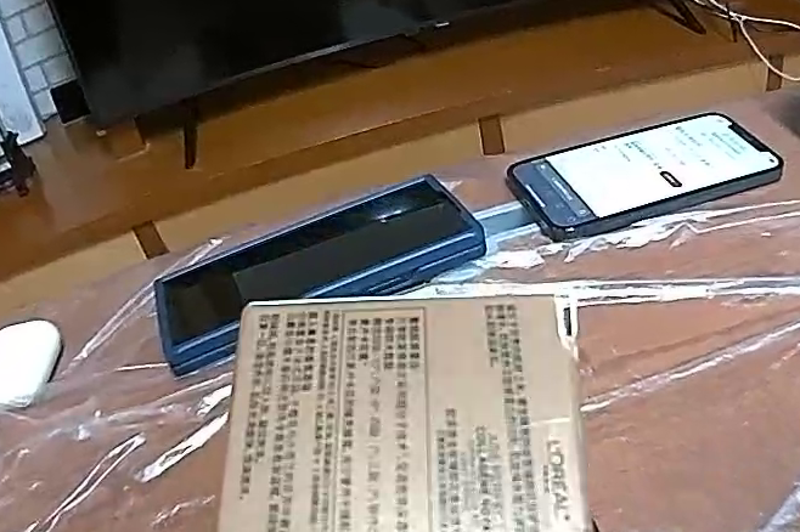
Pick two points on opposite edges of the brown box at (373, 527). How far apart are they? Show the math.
Real span ≈ 4.3 cm
Opposite edges: (218, 531), (589, 522)
Span in pixels = √((589 − 218)² + (531 − 522)²) = 371 px
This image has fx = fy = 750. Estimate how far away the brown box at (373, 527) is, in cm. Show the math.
Depth = focal length × real span / span in pixels = 750 × 4.3 / 371 = 8.7 cm
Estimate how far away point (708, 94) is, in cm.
120.4
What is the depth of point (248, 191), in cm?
112.7
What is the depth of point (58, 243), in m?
1.09
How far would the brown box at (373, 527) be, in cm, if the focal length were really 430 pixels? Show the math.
Depth = focal length × real span / span in pixels = 430 × 4.3 / 371 = 5.0 cm
